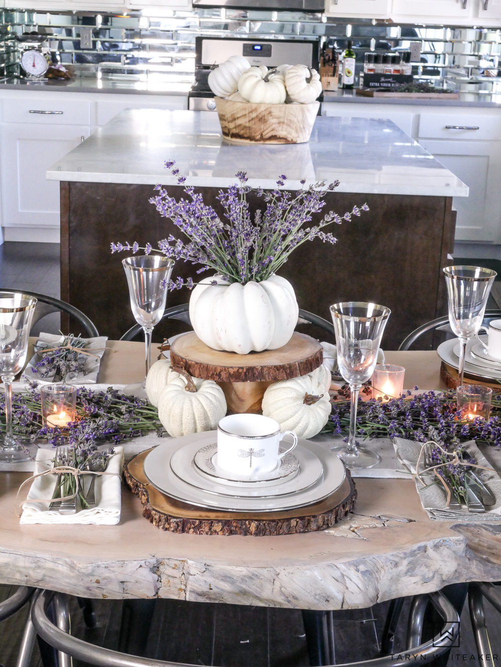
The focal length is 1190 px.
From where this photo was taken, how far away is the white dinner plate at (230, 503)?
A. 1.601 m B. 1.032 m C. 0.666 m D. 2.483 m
A
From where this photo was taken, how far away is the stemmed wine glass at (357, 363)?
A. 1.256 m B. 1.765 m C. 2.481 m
B
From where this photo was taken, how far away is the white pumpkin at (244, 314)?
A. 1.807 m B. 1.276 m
A
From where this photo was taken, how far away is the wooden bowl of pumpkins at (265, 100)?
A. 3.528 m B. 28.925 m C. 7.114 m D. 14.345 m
A
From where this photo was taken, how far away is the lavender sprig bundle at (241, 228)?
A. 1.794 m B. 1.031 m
A
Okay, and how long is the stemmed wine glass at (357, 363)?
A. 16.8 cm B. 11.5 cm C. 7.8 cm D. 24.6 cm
D
